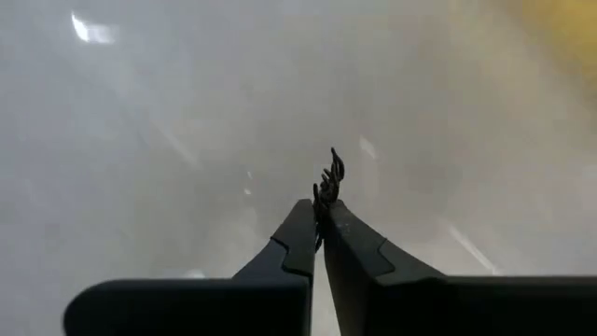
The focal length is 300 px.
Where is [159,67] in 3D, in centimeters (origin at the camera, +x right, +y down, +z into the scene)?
(-5.6, -4.1, 12.4)

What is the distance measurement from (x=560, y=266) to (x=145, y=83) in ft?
0.63

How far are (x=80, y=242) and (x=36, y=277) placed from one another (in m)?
0.03

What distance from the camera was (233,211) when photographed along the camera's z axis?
0.13m

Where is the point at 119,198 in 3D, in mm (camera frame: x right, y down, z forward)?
(-76, 13, 129)

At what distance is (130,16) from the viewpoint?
0.12m

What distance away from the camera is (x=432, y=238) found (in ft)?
0.42

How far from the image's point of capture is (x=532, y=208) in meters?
0.13

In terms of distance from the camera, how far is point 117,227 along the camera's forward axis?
0.428 feet

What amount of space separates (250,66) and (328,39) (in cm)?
3.3

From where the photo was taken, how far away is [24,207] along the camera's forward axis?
130mm

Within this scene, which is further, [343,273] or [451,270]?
[451,270]

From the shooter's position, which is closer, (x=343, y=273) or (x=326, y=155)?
(x=343, y=273)

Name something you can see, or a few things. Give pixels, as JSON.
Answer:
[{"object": "small black spider", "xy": [327, 179]}]

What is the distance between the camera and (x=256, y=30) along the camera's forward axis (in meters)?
0.12

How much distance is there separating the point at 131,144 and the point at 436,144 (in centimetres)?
12.7

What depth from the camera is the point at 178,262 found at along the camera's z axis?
5.17 inches
